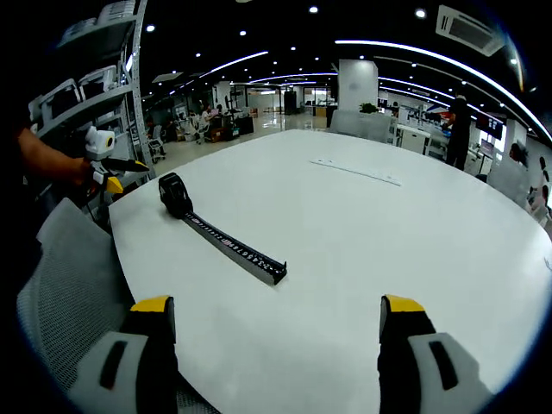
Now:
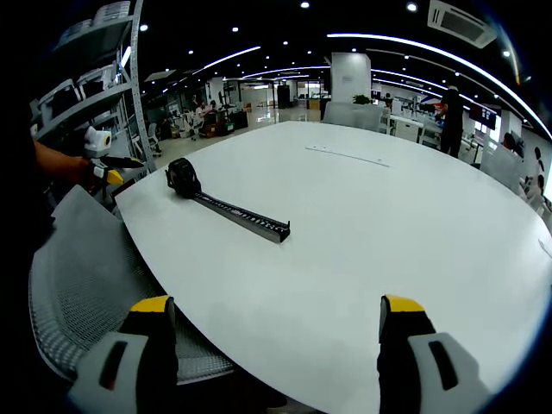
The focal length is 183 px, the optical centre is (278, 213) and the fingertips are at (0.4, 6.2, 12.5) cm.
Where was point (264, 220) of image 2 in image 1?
[257, 256]
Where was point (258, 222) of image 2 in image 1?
[250, 258]
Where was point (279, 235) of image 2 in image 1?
[273, 278]
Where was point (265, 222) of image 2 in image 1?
[258, 259]
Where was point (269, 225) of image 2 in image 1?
[263, 263]
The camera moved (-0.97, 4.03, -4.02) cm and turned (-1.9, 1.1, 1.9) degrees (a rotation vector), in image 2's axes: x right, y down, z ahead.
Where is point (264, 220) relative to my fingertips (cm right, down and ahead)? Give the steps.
Same point in image 1: (257, 256)
Lens distortion: small
Without the rotation = (257, 256) rotated by (1.9, -1.1, -1.9) degrees = (255, 250)
Shift in y = 250 - 220 = 30 px
Pixels from centre = 250 - 213 = 37 px
Depth = (focal length · move down - pixels from centre · move ahead) / shift = (183 · 4.03 - 37 · (-4.02)) / 30 = (737.49 - (-148.74)) / 30 = 886.23 / 30 = 29.5 cm
Right of the camera = (x - centre x) · depth / focal length = (264 - 278) · 29.5 / 183 = -2.3 cm
Down from the camera = (y - centre y) · depth / focal length = (220 - 213) · 29.5 / 183 = 1.1 cm
From the fingertips = (right, down, depth) - fingertips = (-2.3, 1.1, 29.5) - (0.4, 6.2, 12.5) = (-2.7, -5.1, 17.0) cm
If I closed now, would that point be between the fingertips? no
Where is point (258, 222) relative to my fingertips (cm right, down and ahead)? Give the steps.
Same point in image 1: (250, 258)
Lens distortion: small
Without the rotation = (250, 258) rotated by (1.9, -1.1, -1.9) degrees = (248, 253)
Shift in y = 253 - 222 = 31 px
Pixels from centre = 253 - 213 = 40 px
Depth = (focal length · move down - pixels from centre · move ahead) / shift = (183 · 4.03 - 40 · (-4.02)) / 31 = (737.49 - (-160.8)) / 31 = 898.29 / 31 = 29.0 cm
Right of the camera = (x - centre x) · depth / focal length = (258 - 278) · 29.0 / 183 = -3.2 cm
Down from the camera = (y - centre y) · depth / focal length = (222 - 213) · 29.0 / 183 = 1.4 cm
From the fingertips = (right, down, depth) - fingertips = (-3.2, 1.4, 29.0) - (0.4, 6.2, 12.5) = (-3.6, -4.8, 16.5) cm
If I closed now, would that point be between the fingertips? no
